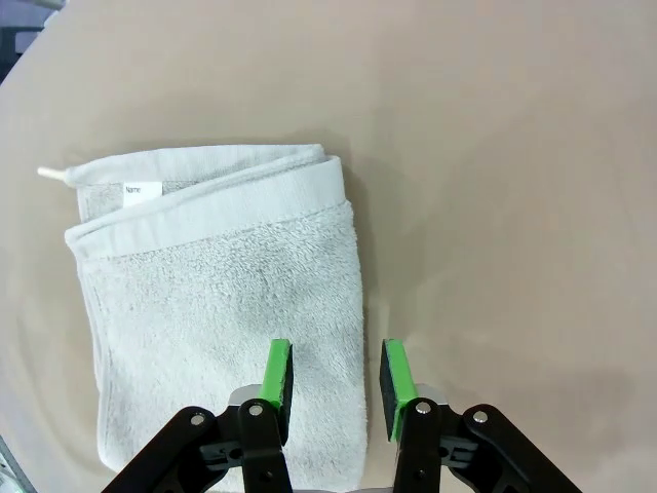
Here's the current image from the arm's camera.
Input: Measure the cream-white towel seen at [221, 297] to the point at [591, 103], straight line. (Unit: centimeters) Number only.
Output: 18.8
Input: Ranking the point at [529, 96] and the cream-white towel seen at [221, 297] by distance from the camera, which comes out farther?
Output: cream-white towel seen at [221, 297]
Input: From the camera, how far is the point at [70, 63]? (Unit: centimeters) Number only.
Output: 19.3
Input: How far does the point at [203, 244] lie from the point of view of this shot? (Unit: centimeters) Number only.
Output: 16.0
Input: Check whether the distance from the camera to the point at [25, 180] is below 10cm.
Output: No
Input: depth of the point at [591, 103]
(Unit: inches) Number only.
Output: 4.9
